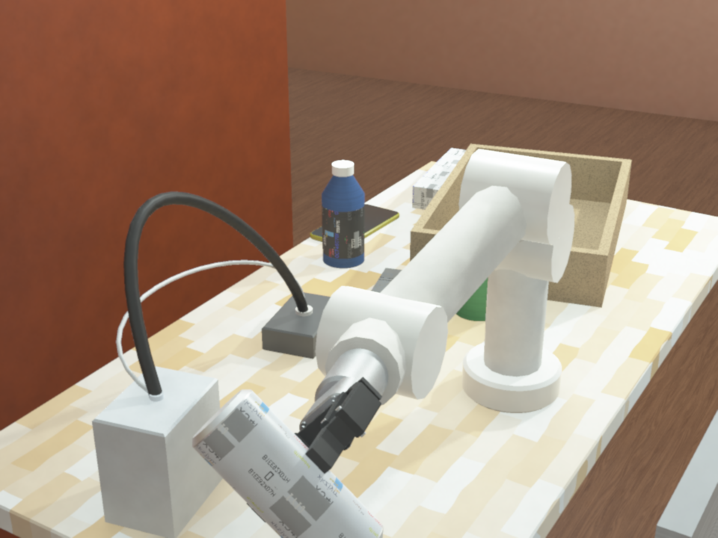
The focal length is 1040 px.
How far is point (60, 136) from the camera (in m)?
1.52
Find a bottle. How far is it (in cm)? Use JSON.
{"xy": [342, 218], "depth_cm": 143.7}
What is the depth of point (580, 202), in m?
1.69
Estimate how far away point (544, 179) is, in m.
1.01
